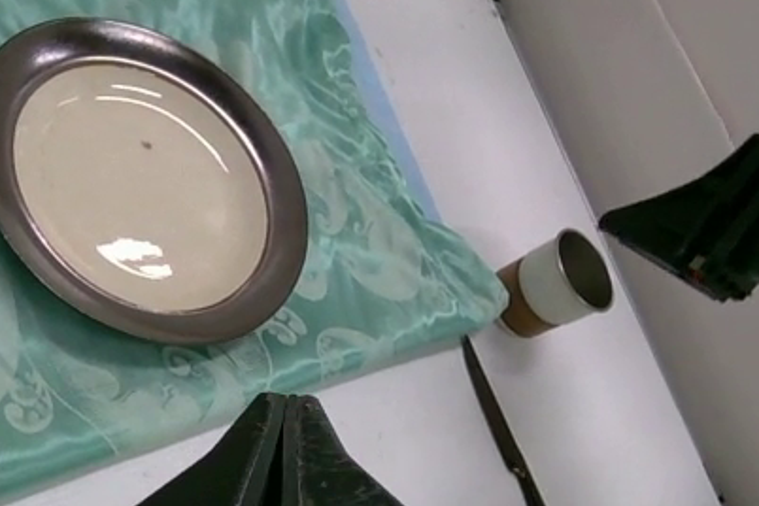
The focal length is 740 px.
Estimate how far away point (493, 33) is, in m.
0.865
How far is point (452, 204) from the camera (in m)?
0.682
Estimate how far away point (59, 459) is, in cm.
37.4
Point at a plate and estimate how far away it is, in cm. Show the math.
Pixel: (136, 178)
Edge pixels: (2, 46), (271, 314)
Size in pixels = √((271 − 2)² + (314 − 46)²) = 380 px
True size ≈ 21.9 cm
Distance = focal length × true size ÷ size in pixels = 740 × 21.9 ÷ 380 = 42.6 cm
